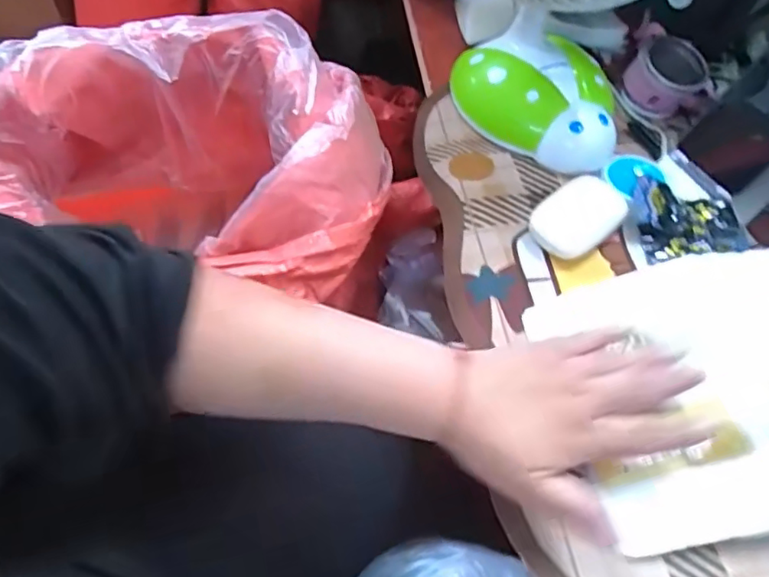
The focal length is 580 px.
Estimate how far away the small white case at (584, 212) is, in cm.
52.0
